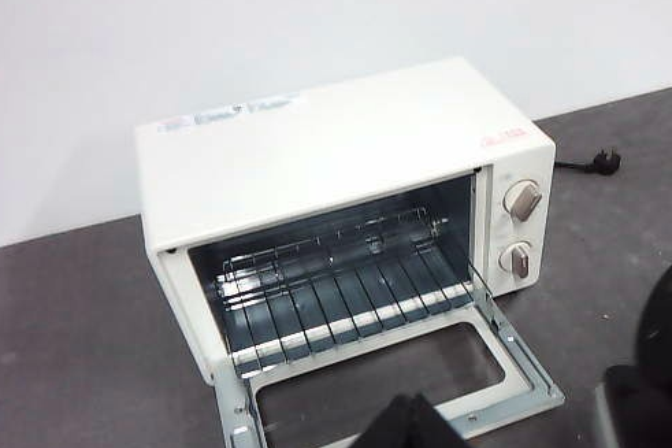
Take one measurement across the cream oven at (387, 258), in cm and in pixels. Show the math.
Actual size ~ 35.6 cm
Endpoints: (181, 329), (548, 203)
Size in the image = sqrt((548 - 181)**2 + (329 - 203)**2) = 388 px
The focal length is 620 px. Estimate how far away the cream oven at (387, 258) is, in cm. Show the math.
Distance from the camera = focal length * actual size / size in the image = 620 * 35.6 / 388 = 56.9 cm
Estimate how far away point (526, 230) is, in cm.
61.2
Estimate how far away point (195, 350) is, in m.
0.564
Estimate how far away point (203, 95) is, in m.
0.789
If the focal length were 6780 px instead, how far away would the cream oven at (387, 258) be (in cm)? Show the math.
Distance from the camera = focal length * actual size / size in the image = 6780 * 35.6 / 388 = 622.1 cm
